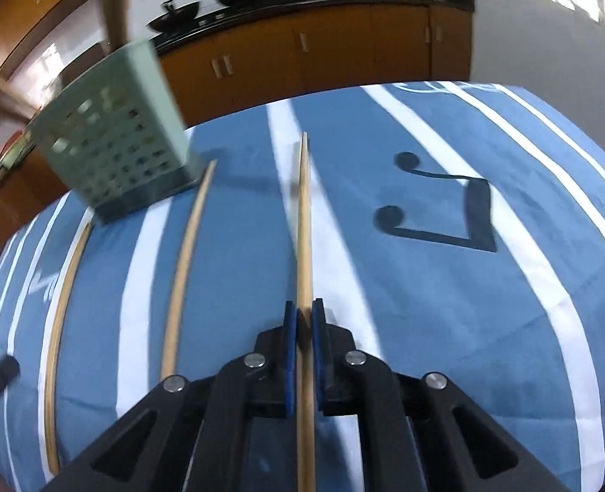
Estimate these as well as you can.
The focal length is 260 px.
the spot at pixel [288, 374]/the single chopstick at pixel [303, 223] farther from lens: the single chopstick at pixel [303, 223]
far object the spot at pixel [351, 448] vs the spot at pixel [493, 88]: the spot at pixel [493, 88]
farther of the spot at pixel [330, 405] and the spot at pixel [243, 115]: the spot at pixel [243, 115]
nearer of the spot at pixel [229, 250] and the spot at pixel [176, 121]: the spot at pixel [229, 250]
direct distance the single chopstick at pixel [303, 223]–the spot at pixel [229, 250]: 5.1cm
